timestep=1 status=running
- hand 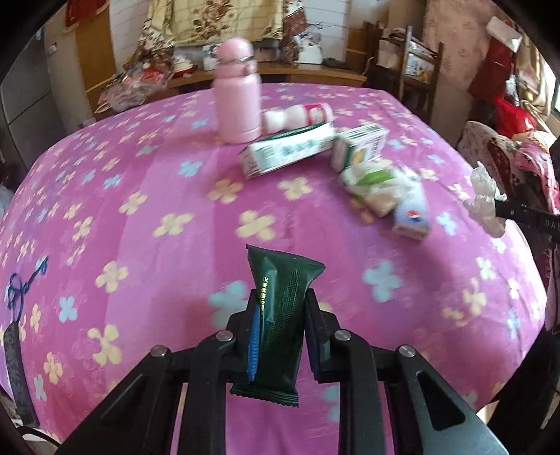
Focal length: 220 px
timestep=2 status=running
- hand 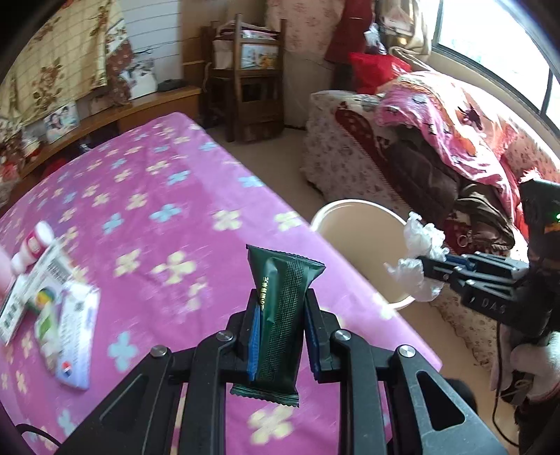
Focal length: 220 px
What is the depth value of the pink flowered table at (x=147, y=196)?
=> about 11.7 inches
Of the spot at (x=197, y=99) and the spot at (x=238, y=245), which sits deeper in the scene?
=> the spot at (x=197, y=99)
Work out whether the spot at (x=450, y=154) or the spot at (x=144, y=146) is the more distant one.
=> the spot at (x=450, y=154)
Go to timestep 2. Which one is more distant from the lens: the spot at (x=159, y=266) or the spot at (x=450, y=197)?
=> the spot at (x=450, y=197)
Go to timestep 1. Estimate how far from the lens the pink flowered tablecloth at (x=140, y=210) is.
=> about 8.7 inches
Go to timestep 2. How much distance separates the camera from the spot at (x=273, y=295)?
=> about 4.0 inches
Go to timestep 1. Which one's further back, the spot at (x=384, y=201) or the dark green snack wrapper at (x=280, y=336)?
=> the spot at (x=384, y=201)
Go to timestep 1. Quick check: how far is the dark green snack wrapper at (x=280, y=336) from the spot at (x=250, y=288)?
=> about 3.3 inches
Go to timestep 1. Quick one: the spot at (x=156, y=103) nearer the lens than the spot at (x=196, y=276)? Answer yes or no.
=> no
